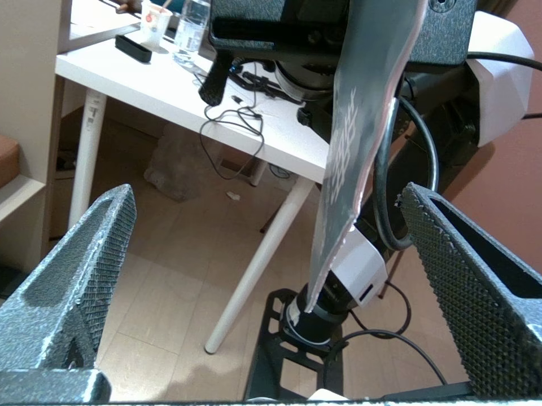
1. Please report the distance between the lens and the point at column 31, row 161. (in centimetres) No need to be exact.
78 cm
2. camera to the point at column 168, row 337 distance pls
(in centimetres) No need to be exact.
114 cm
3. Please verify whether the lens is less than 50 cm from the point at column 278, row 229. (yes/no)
no
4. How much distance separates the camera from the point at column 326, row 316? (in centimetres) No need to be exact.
60 cm
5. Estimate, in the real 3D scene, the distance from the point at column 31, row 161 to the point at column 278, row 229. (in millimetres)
583 mm
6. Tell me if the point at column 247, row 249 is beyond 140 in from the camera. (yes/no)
no
